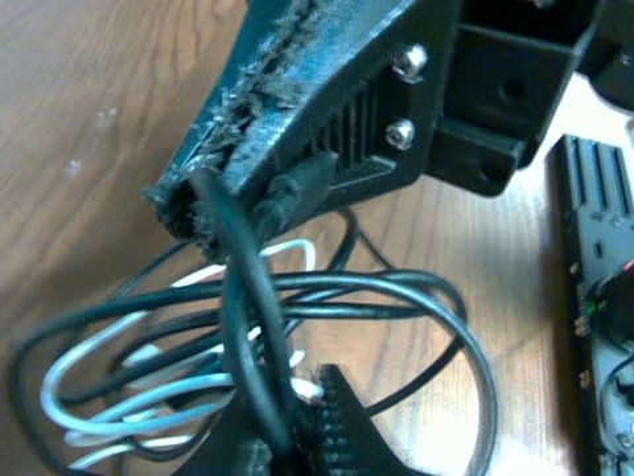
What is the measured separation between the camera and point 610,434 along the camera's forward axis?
27.8 centimetres

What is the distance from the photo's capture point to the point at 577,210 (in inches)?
15.03

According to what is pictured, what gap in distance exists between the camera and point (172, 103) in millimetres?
417

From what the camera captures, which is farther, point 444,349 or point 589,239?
point 589,239

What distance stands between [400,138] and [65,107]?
396 mm

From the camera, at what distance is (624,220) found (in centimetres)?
37.6

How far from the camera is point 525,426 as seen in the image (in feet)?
0.990

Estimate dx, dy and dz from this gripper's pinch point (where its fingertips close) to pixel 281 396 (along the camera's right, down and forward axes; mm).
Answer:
(-1, -6, -20)

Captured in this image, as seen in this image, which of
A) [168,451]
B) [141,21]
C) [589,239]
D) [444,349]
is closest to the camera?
[168,451]

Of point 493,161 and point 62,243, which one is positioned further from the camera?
point 62,243

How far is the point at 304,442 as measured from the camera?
73 millimetres

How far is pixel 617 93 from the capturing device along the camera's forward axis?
6.33 inches

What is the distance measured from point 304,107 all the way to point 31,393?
0.927 ft

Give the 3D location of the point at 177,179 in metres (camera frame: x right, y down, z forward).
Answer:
(-0.029, -0.012, 0.087)

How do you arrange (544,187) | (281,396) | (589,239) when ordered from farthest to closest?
(544,187), (589,239), (281,396)

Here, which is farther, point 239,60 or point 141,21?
point 141,21

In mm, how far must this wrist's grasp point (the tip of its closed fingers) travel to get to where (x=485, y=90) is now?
90

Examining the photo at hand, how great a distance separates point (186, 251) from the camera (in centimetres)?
33.3

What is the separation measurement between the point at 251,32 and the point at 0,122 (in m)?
0.393

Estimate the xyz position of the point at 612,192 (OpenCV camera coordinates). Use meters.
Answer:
(0.273, -0.042, 0.407)

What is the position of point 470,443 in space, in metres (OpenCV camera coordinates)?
(0.103, 0.138, 0.290)

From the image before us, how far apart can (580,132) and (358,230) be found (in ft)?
0.989

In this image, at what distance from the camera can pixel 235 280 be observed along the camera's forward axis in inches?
3.07

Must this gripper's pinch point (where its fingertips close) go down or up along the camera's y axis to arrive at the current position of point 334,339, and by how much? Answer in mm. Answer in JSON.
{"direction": "down", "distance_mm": 40}

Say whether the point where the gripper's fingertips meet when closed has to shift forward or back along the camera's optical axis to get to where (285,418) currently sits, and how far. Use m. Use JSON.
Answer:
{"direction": "back", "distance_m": 0.021}

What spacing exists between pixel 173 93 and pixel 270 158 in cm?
38.7

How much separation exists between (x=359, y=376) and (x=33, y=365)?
0.721 feet
